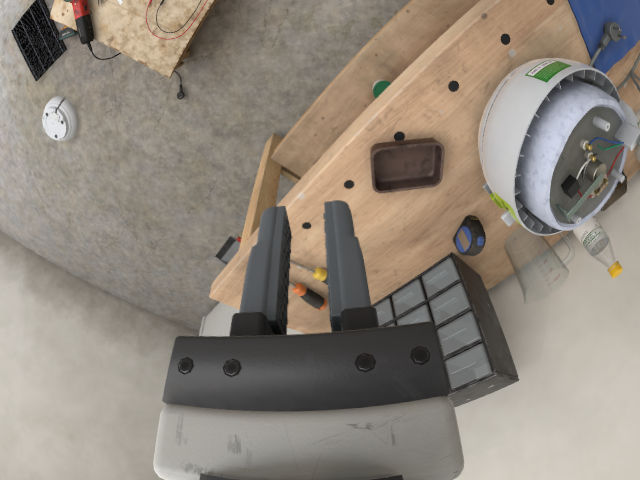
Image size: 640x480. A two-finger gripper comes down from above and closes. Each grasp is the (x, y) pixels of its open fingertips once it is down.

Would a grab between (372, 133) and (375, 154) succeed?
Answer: No

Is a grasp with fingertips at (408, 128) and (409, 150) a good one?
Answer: Yes

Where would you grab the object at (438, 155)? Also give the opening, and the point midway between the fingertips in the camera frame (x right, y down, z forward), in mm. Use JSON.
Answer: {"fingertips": [[393, 170], [407, 192]], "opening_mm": 55, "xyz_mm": [139, -100, 489]}

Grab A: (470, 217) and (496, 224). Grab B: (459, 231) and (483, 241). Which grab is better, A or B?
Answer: B

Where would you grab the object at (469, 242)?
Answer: [[452, 249], [487, 229]]

